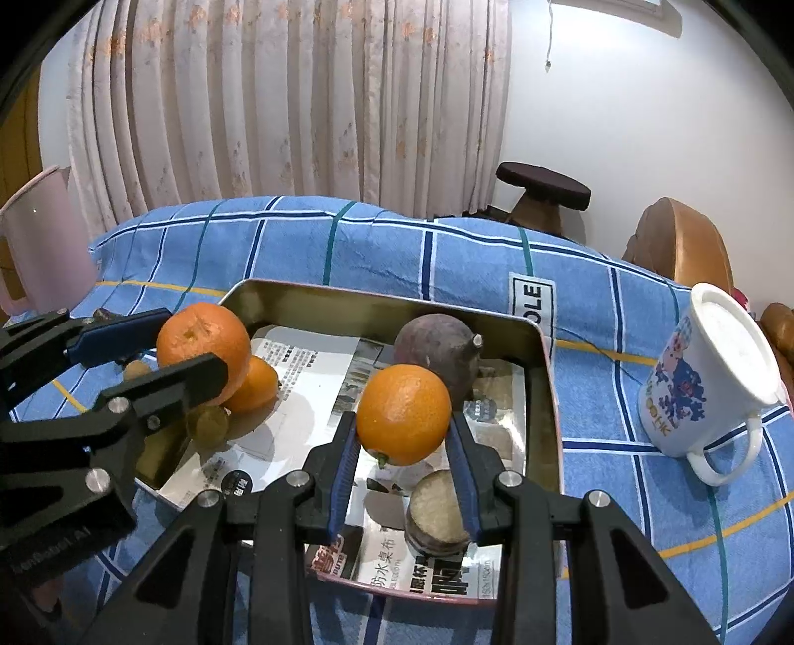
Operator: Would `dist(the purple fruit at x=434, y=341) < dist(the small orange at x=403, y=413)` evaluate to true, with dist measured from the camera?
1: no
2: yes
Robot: 1
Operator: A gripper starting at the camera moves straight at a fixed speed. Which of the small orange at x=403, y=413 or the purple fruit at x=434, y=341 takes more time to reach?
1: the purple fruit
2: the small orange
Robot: 1
